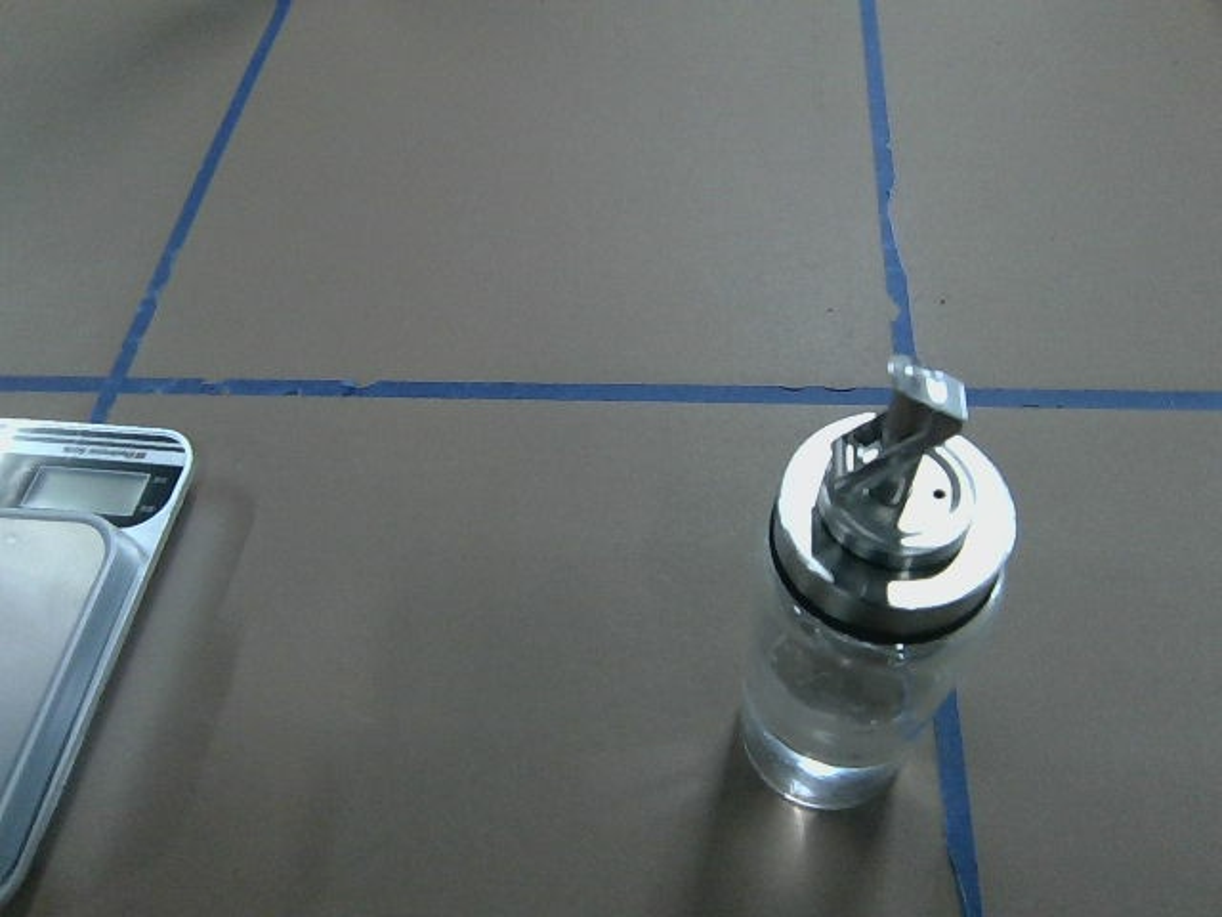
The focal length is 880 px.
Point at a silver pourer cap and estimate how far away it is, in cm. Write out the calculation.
Position in the image: (892, 516)
Opposite edges: (820, 430), (983, 601)
Size in the image = √((983 − 820)² + (601 − 430)²) = 236 px
Actual size ≈ 5.2 cm
Depth = focal length × actual size ÷ size in the image = 880 × 5.2 ÷ 236 = 19.4 cm
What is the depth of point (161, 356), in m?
0.456
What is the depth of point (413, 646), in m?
0.361
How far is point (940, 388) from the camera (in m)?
0.164
